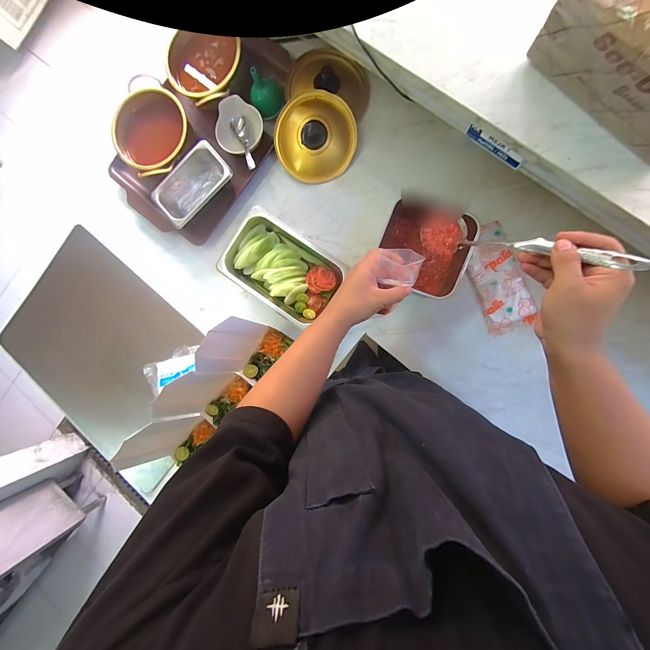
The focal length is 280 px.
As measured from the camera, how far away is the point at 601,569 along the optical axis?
0.160 meters

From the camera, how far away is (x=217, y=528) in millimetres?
227

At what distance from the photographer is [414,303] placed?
0.602 meters

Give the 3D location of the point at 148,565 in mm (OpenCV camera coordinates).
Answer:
(-124, 168, 195)

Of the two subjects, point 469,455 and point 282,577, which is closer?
point 282,577

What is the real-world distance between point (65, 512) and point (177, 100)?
1753 millimetres

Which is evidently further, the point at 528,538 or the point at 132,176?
the point at 132,176

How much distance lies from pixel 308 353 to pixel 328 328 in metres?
0.042

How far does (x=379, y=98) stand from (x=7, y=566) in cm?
194.7

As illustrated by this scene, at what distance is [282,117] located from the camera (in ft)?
1.948

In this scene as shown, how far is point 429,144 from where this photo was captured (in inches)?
22.98

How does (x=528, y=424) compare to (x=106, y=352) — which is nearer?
(x=528, y=424)

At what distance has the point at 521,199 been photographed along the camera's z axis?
0.548 meters

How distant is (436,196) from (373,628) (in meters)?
0.671

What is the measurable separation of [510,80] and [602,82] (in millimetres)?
101

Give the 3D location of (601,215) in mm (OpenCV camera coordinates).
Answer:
(389, -154, 394)

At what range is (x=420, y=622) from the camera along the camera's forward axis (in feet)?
0.490

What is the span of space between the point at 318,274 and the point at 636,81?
47.4 centimetres

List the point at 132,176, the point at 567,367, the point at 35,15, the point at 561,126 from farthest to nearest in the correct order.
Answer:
1. the point at 35,15
2. the point at 132,176
3. the point at 561,126
4. the point at 567,367

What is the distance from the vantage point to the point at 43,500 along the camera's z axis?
1353mm

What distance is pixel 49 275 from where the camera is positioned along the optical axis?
71.8 cm

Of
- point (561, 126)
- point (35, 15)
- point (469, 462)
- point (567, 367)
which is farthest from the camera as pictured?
point (35, 15)

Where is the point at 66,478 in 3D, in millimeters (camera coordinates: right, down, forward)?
(-1351, 802, 1464)
